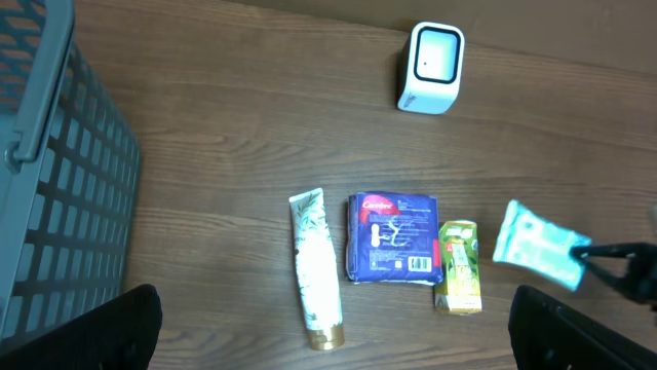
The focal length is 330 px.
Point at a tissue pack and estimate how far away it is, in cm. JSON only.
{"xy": [393, 245], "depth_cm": 45.7}
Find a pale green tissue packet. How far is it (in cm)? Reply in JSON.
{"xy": [535, 245], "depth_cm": 44.8}
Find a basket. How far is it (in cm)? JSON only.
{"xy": [69, 145], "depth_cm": 28.0}
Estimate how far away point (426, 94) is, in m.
0.526
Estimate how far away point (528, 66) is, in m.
0.647
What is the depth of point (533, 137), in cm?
60.9
